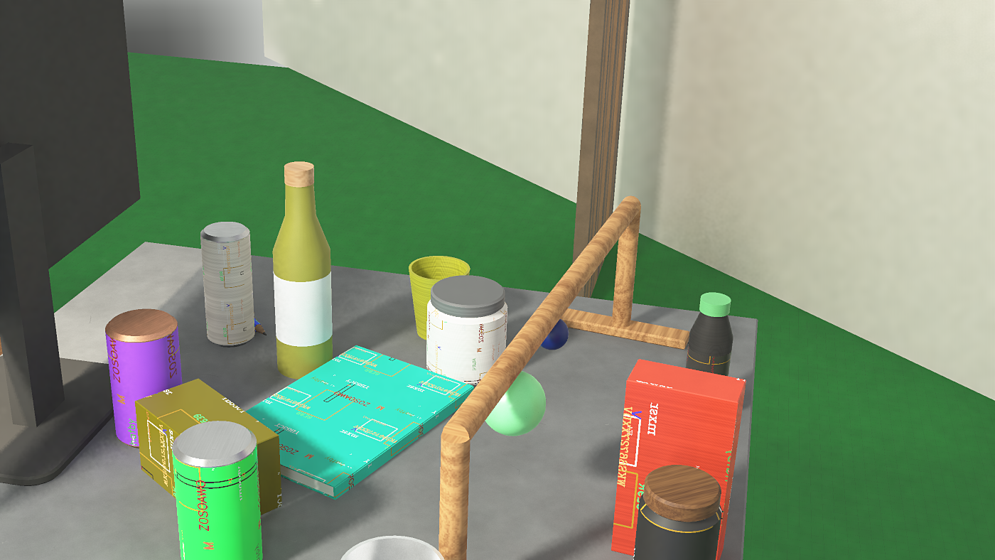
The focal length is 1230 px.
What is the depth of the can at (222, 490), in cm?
94.8
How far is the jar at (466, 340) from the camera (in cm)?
134.5
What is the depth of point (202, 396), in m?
1.135
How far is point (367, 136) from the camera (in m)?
4.832
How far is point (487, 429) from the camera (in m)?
1.244
